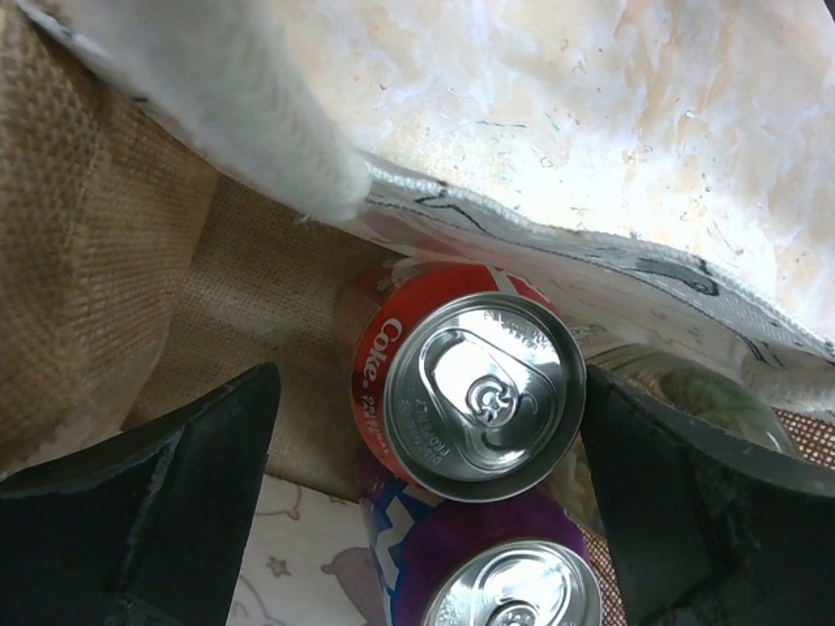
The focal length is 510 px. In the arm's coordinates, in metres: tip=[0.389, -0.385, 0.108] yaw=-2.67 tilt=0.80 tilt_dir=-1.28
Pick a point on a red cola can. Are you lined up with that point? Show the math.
Red cola can: pixel (476, 391)
Going straight down, the gripper lands at: (427, 379)
Offset right in the image ≈ 0.008 m
Offset up in the image ≈ 0.002 m
Image right, in the arm's axes = (cos(yaw), sin(yaw)) = (cos(-2.67), sin(-2.67)) = (-0.891, -0.454)
Image up, in the arm's axes = (-sin(yaw), cos(yaw)) = (0.454, -0.891)
Move = offset right × image right + offset up × image up = 0.008 × (-0.891, -0.454) + 0.002 × (0.454, -0.891) = (-0.006, -0.005) m
New position = tip + move = (0.389, -0.385) + (-0.006, -0.005) = (0.383, -0.390) m
Distance to move = √((-0.006)² + (-0.005)²) = 0.008 m
Lined up (within 0.02 m)? 0.008 < 0.02, so yes
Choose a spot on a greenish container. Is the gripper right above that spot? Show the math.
Greenish container: pixel (679, 391)
Going straight down, the gripper lands at: (427, 379)
Offset right in the image ≈ 0.067 m
Offset up in the image ≈ -0.003 m
Image right, in the arm's axes = (cos(yaw), sin(yaw)) = (cos(-2.67), sin(-2.67)) = (-0.891, -0.454)
Image up, in the arm's axes = (-sin(yaw), cos(yaw)) = (0.454, -0.891)
Move = offset right × image right + offset up × image up = 0.067 × (-0.891, -0.454) + (-0.003) × (0.454, -0.891) = (-0.061, -0.028) m
New position = tip + move = (0.389, -0.385) + (-0.061, -0.028) = (0.328, -0.413) m
Distance to move = √((-0.061)² + (-0.028)²) = 0.067 m
Lined up (within 0.02 m)? 0.067 ≥ 0.02, so no
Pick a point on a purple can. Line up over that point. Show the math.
Purple can: pixel (509, 594)
Going straight down, the gripper lands at: (427, 379)
Offset right in the image ≈ 0.018 m
Offset up in the image ≈ -0.056 m
Image right, in the arm's axes = (cos(yaw), sin(yaw)) = (cos(-2.67), sin(-2.67)) = (-0.891, -0.454)
Image up, in the arm's axes = (-sin(yaw), cos(yaw)) = (0.454, -0.891)
Move = offset right × image right + offset up × image up = 0.018 × (-0.891, -0.454) + (-0.056) × (0.454, -0.891) = (-0.041, 0.042) m
New position = tip + move = (0.389, -0.385) + (-0.041, 0.042) = (0.348, -0.343) m
Distance to move = √((-0.041)² + 0.042²) = 0.059 m
Lined up already (within 0.02 m)? 0.059 ≥ 0.02, so no
